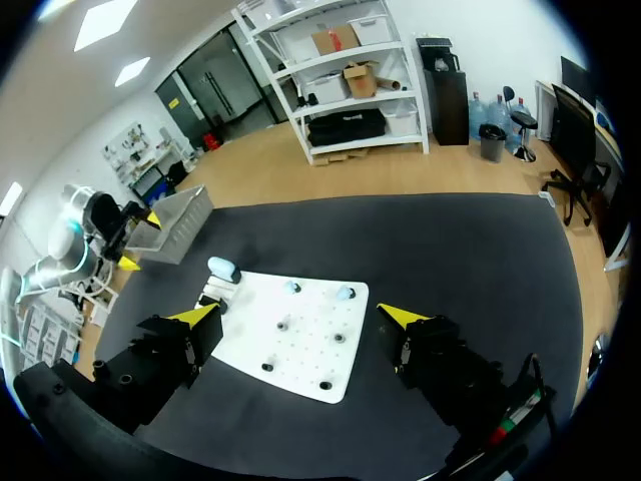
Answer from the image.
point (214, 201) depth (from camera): 2.4 m
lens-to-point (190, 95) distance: 3.3 m
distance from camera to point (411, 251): 0.3 m
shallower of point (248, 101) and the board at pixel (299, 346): the board at pixel (299, 346)
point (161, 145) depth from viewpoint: 3.7 m
